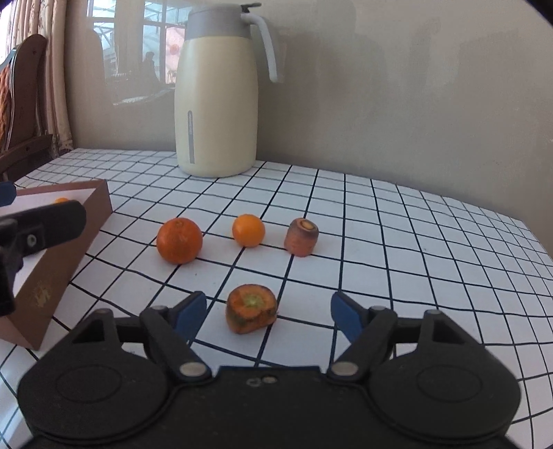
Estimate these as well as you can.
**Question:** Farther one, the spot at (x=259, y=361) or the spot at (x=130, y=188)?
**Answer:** spot at (x=130, y=188)

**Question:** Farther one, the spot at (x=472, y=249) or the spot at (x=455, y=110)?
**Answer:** spot at (x=455, y=110)

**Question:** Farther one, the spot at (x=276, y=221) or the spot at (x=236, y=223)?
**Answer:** spot at (x=276, y=221)

